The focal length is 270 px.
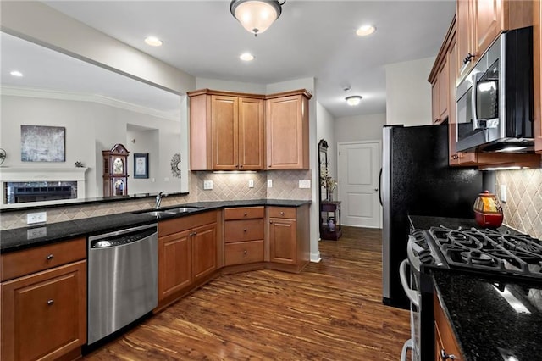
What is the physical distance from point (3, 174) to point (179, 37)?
4438mm

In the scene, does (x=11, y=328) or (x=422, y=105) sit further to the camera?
(x=422, y=105)

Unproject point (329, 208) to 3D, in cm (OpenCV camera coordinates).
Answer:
(117, 55, 525)

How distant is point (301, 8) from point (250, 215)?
7.85ft

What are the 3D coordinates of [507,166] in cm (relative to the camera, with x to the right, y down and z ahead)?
(152, -9, 170)

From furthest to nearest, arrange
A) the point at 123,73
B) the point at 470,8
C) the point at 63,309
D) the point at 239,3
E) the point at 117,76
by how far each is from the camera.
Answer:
the point at 117,76, the point at 123,73, the point at 239,3, the point at 63,309, the point at 470,8

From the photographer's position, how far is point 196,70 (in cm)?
368

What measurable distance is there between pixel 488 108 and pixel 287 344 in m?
1.97

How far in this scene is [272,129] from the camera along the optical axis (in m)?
3.88

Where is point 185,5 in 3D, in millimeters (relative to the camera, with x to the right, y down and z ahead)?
(-726, -1492, 2262)

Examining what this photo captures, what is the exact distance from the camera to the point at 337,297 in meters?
2.80

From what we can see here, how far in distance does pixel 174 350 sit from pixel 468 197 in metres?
2.79

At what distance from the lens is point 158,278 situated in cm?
248

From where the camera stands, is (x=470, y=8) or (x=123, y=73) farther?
(x=123, y=73)

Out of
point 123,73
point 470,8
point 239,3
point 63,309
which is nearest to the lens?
point 470,8

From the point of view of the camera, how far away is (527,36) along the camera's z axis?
952 mm

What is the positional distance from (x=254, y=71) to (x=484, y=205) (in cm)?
306

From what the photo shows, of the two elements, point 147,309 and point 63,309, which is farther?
point 147,309

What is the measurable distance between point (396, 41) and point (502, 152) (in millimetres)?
2007

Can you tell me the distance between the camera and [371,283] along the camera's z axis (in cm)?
317

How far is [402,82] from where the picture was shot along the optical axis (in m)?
3.46

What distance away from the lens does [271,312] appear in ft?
8.25

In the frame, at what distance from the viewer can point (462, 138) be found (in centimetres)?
148
